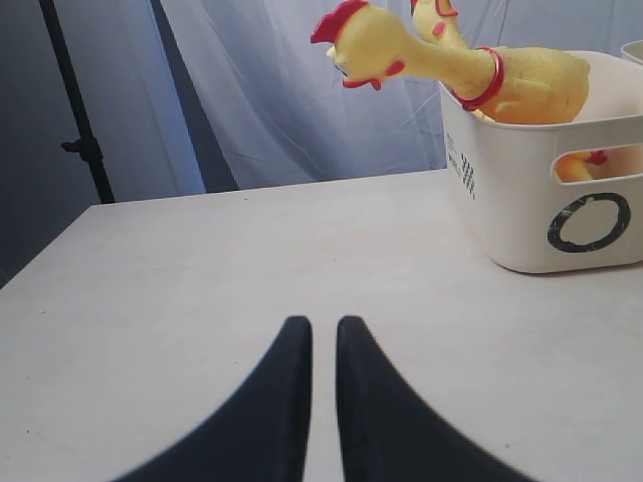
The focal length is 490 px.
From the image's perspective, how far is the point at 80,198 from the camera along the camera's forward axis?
1070 mm

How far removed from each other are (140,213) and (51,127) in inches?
17.47

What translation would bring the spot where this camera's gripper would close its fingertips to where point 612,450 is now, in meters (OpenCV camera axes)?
(0.172, 0.106, 0.177)

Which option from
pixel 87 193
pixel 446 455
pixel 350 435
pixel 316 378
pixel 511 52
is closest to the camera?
pixel 446 455

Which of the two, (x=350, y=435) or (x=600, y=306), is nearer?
(x=350, y=435)

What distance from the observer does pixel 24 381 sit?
16.69 inches

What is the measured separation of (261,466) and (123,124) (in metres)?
1.136

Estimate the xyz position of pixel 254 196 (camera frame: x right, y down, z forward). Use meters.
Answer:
(-0.093, -0.031, 0.699)

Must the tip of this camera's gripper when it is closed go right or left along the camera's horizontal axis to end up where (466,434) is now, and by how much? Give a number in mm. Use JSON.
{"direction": "right", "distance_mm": 92}

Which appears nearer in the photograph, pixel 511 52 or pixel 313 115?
pixel 511 52

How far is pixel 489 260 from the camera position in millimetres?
481

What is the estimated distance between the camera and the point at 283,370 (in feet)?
0.293

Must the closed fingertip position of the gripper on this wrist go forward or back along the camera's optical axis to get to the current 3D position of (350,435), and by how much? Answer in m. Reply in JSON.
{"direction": "back", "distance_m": 0.031}

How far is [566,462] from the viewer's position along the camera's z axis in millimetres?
295

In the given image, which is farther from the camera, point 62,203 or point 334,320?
point 62,203

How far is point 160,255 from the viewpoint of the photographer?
0.585 m

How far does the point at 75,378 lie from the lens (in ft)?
1.374

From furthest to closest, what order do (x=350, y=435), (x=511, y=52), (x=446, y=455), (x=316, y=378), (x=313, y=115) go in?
(x=313, y=115)
(x=511, y=52)
(x=316, y=378)
(x=350, y=435)
(x=446, y=455)

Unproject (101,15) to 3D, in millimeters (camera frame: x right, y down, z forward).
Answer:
(-412, -383, 943)

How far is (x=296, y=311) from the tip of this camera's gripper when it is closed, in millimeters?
341

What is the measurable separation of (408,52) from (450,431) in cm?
33.8

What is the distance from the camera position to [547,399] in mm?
335

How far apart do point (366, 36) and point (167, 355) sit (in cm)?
30.5

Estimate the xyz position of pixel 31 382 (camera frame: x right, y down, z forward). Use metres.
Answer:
(-0.243, 0.138, 0.421)

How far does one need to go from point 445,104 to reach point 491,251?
0.556ft

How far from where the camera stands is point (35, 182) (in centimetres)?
107.5

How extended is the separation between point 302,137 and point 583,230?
588 millimetres
